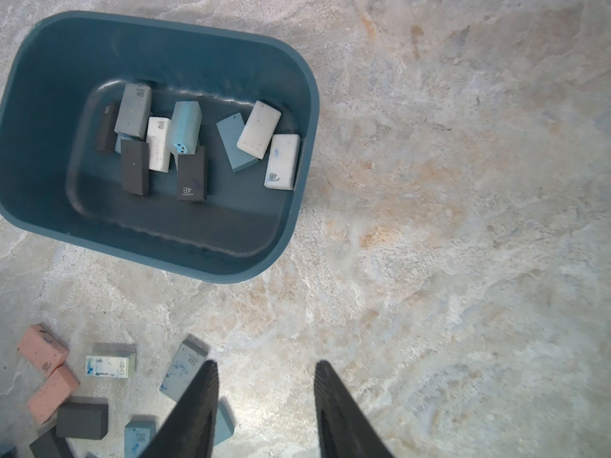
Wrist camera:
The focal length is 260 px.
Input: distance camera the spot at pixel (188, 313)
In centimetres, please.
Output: 22.5 cm.
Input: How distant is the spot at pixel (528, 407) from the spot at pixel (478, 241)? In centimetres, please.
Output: 12.4 cm.
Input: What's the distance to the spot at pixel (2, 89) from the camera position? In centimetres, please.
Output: 23.5 cm.
